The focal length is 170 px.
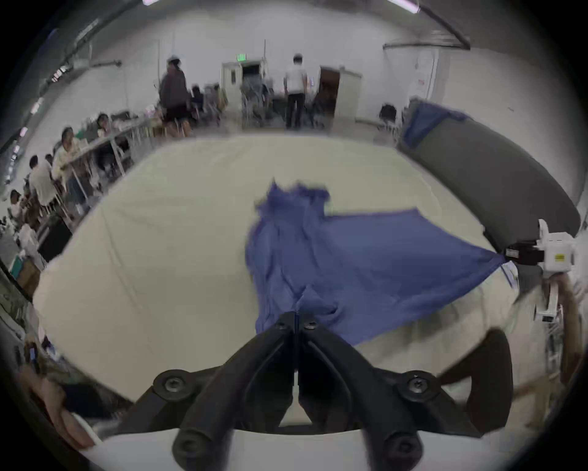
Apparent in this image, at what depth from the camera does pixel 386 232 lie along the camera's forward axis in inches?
17.20

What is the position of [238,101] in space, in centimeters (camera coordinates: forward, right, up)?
(497.8, -204.7, 494.3)

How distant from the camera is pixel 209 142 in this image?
0.934 meters

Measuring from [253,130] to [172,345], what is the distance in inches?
153.21

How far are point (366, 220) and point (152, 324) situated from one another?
57.8 cm

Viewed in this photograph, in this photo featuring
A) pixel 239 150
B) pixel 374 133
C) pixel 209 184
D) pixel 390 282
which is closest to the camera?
pixel 390 282

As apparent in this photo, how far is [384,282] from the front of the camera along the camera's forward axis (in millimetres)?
328

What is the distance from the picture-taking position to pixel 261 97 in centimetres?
276.1

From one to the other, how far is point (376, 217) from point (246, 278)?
0.410 m

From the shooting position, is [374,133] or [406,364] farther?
[374,133]

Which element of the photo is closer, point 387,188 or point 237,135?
point 387,188

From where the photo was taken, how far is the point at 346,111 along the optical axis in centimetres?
562.9

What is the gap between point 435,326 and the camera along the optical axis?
0.884 feet

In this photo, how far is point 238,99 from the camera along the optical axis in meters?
4.901

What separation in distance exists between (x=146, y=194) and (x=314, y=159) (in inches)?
29.72

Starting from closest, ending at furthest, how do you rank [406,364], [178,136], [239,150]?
[406,364] < [239,150] < [178,136]

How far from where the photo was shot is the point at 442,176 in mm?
822

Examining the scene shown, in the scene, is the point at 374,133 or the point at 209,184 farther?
the point at 374,133

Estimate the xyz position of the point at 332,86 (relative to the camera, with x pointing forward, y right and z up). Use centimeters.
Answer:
(492.4, 145.3, 563.7)

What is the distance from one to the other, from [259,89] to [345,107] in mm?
4570

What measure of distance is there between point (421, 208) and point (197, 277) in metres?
0.782

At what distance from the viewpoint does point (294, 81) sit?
99.44 inches

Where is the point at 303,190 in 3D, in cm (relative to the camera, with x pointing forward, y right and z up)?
(53.0, 2.9, 14.0)
